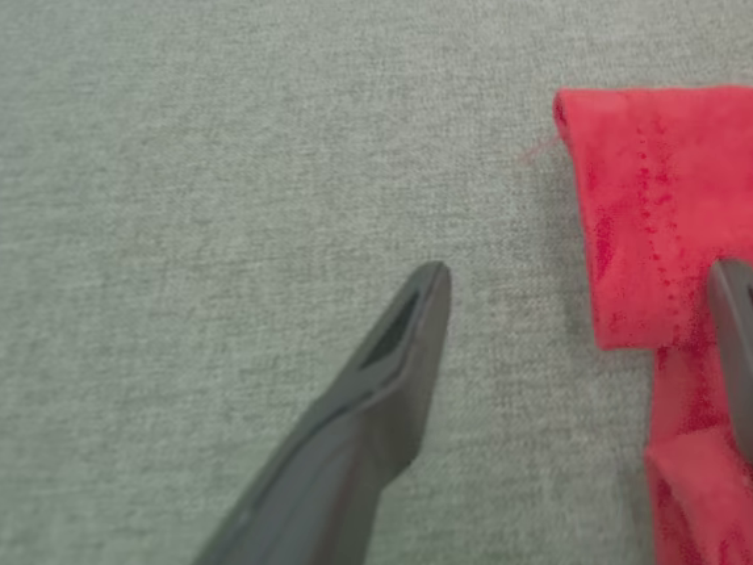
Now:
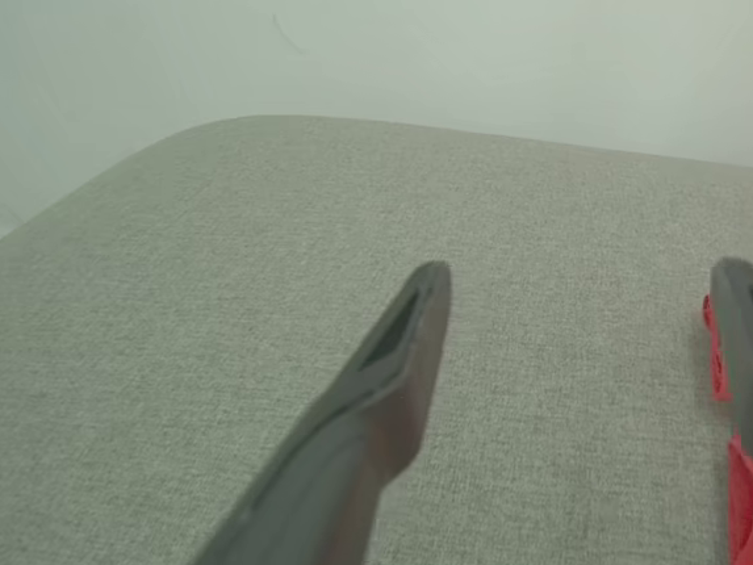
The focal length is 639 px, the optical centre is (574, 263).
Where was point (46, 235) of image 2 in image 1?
out of view
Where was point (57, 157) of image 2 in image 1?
out of view
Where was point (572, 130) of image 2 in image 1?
out of view
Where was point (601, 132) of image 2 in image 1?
out of view
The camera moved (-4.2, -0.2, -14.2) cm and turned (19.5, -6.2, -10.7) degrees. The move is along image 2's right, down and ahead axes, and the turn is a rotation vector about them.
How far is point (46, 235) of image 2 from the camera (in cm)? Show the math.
Same point in image 1: out of view, so can't triangulate
Depth by eye ≈ 33.0 cm
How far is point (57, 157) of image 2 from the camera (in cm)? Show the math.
Same point in image 1: out of view, so can't triangulate
Depth by eye ≈ 69.1 cm
